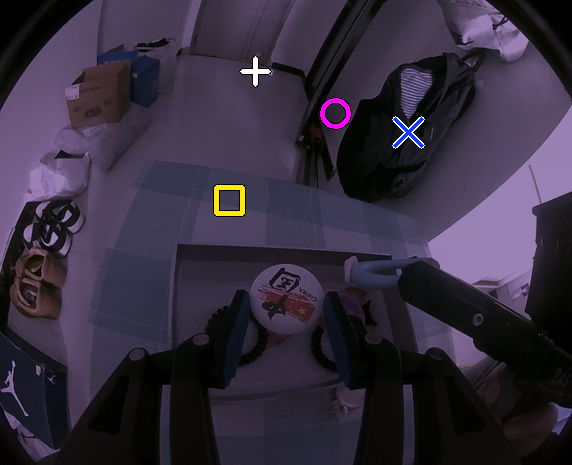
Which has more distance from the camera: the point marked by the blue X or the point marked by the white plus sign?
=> point marked by the white plus sign
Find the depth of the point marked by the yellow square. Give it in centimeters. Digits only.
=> 23.0
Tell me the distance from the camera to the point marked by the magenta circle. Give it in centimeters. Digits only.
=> 95.0
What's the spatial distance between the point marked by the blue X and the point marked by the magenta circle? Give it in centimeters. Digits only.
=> 71.3
